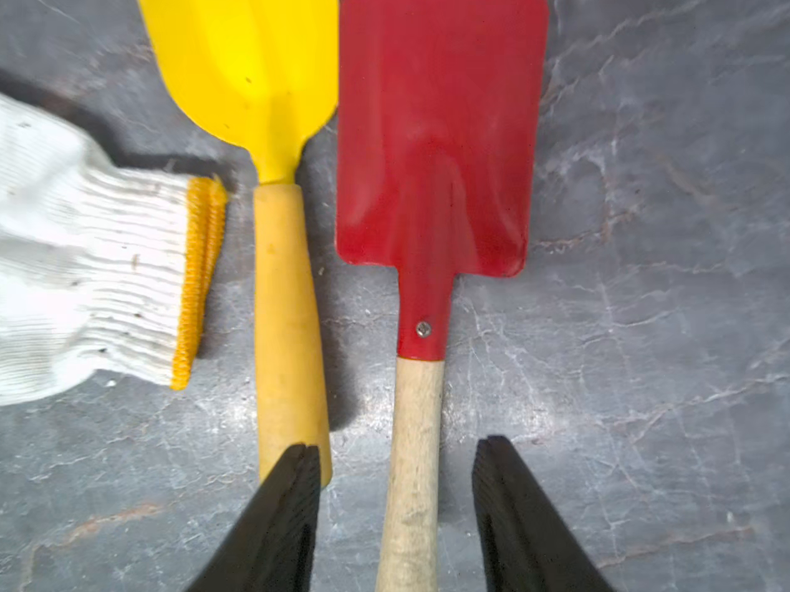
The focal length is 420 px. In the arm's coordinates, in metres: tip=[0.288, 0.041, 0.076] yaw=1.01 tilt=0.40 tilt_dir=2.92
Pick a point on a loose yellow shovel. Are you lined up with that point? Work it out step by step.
Loose yellow shovel: pixel (234, 4)
Going straight down, the gripper lands at: (419, 381)
Error right in the image ≈ -0.068 m
Error up in the image ≈ 0.124 m
Image right, in the arm's axes = (cos(yaw), sin(yaw)) = (cos(1.01), sin(1.01)) = (0.532, 0.847)
Image up, in the arm's axes = (-sin(yaw), cos(yaw)) = (-0.847, 0.532)
Move = error right × image right + error up × image up = -0.068 × (0.532, 0.847) + 0.124 × (-0.847, 0.532) = (-0.141, 0.008) m
Goal = tip + move = (0.288, 0.041) + (-0.141, 0.008) = (0.147, 0.049) m
Distance to move = √((-0.141)² + 0.008²) = 0.141 m
Lined up (within 0.02 m)? 0.141 ≥ 0.02, so no
